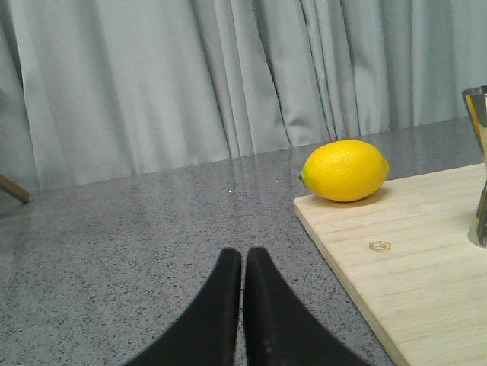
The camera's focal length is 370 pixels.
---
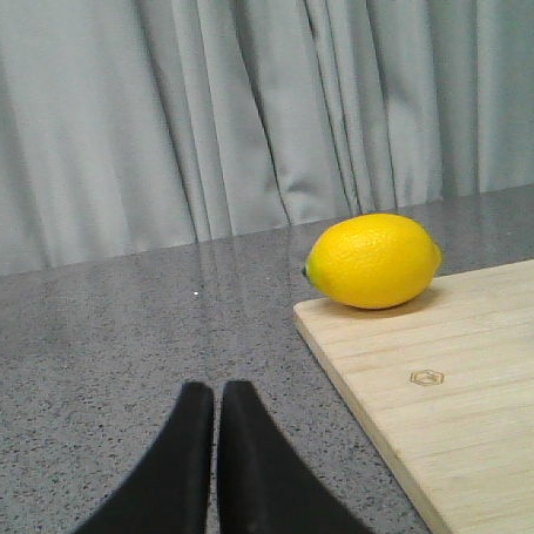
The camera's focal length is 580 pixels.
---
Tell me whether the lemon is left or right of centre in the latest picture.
right
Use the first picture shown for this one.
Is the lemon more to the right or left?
right
